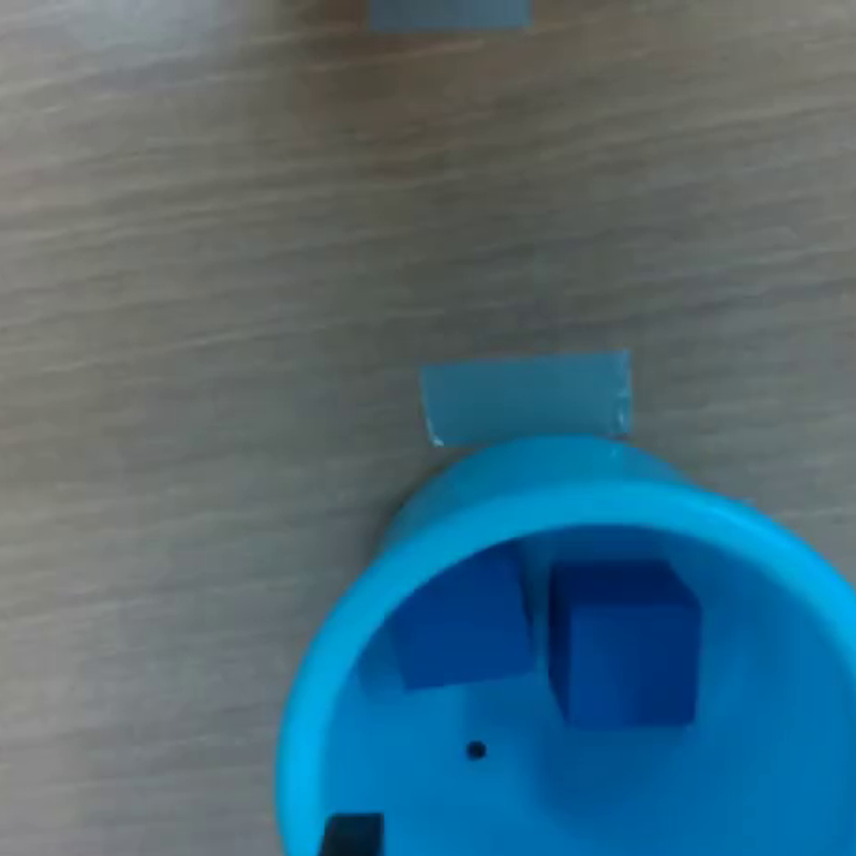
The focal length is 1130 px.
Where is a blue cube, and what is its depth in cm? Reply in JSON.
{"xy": [625, 620], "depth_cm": 21.6}
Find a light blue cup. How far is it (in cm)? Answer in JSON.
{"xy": [782, 793], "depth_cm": 21.0}
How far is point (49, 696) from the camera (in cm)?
25.3
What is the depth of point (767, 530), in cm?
17.0
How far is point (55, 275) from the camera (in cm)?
23.2
